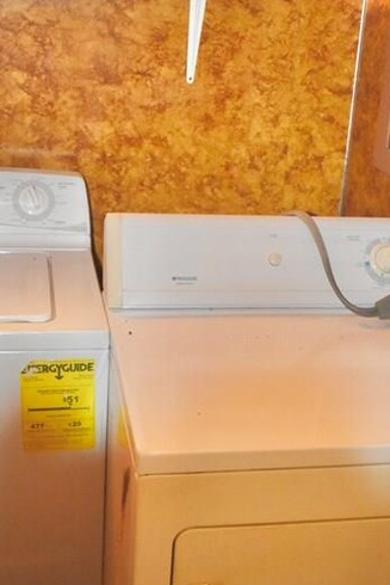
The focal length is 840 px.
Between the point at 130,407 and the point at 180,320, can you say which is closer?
the point at 130,407

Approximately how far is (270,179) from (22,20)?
0.78 metres

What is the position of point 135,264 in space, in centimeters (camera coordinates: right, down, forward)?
(-12, -6, 172)

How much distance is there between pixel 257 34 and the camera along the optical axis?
2220 millimetres

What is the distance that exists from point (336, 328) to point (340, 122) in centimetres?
83

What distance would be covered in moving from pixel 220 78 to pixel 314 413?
1.18 metres

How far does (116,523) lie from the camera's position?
4.93 ft

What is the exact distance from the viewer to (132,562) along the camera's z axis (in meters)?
1.26

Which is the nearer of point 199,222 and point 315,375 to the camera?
point 315,375

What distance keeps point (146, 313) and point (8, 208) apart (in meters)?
0.54

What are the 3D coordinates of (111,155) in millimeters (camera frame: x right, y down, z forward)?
(-223, -363, 2251)

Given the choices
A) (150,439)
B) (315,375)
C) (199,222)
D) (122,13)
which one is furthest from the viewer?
(122,13)

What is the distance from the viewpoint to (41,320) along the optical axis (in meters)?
1.57

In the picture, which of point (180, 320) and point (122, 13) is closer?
point (180, 320)

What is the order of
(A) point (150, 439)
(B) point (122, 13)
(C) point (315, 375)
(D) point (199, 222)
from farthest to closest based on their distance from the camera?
(B) point (122, 13) → (D) point (199, 222) → (C) point (315, 375) → (A) point (150, 439)

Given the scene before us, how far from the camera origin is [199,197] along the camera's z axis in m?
2.34

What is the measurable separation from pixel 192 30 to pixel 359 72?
0.47m

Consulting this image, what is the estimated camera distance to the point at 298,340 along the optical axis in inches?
64.6

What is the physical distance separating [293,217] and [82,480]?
715 mm

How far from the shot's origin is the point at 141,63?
2.19 meters

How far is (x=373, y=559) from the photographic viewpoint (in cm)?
132

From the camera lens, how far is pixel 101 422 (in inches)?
62.7

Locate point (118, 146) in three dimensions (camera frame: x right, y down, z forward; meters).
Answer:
(-0.20, -0.39, 2.25)
